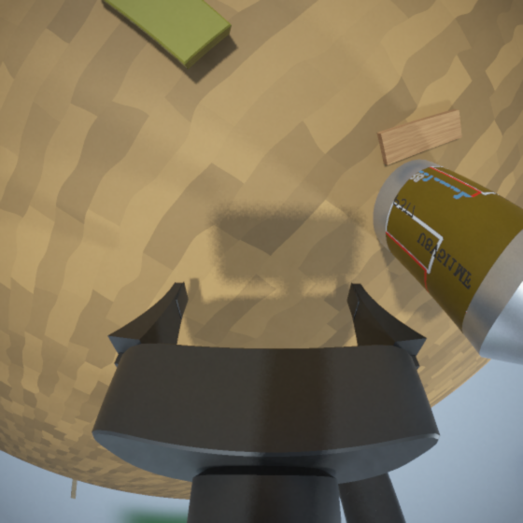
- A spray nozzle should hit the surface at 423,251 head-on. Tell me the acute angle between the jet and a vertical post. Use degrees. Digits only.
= 90
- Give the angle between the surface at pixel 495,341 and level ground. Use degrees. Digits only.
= 54
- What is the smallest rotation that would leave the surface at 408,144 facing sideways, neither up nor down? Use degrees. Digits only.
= 90
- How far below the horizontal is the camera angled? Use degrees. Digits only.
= 55
